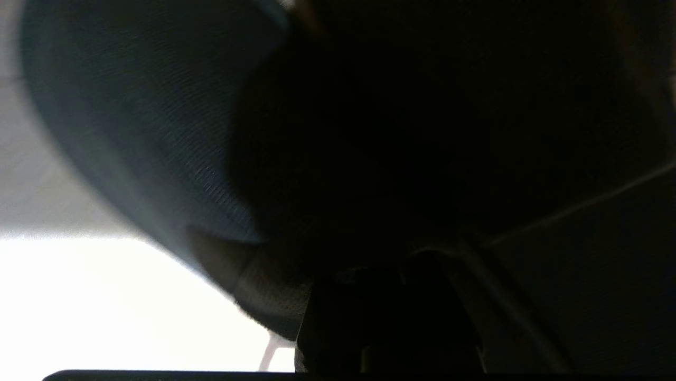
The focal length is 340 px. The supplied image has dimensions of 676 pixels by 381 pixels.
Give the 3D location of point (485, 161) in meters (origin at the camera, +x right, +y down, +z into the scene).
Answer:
(0.054, -0.011, 0.127)

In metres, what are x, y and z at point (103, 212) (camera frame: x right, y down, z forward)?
(-0.115, 0.010, 0.164)

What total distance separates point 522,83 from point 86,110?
6.00 inches

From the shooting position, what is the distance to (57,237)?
170 millimetres

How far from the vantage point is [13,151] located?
0.157 m

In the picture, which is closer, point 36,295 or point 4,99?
point 4,99

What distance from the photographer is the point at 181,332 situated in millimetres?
184

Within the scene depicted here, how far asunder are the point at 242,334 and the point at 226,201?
100 mm

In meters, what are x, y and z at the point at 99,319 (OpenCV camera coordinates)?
(-0.133, 0.071, 0.186)

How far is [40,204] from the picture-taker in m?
0.165

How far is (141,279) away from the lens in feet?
0.573

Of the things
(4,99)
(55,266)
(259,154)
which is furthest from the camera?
(55,266)

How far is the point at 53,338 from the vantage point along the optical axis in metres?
0.194

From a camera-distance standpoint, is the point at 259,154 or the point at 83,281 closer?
the point at 259,154

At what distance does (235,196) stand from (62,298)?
0.148 meters

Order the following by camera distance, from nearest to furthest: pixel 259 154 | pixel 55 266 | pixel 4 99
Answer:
pixel 259 154
pixel 4 99
pixel 55 266

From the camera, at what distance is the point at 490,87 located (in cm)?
11.6

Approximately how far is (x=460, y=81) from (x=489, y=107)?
14 mm

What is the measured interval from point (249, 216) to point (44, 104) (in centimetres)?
9.3

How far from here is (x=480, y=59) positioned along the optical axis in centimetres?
11.3

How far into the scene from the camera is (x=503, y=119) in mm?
120

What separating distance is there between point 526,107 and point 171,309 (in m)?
0.190
